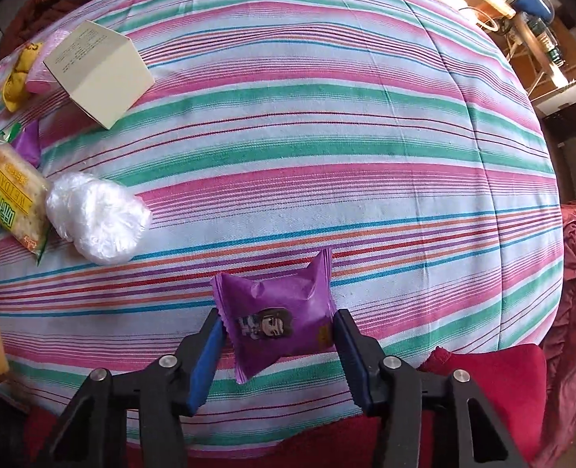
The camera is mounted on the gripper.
Compare the depth of the surface at (265, 80) and the purple snack packet at (280, 309). Which is farther?
the surface at (265, 80)
Verify: the surface at (243, 95) has smaller depth from the camera than the surface at (350, 356). True or false?
false
Checking: how far is the surface at (201, 361) from my camera right now? A rough figure will do.
3 inches
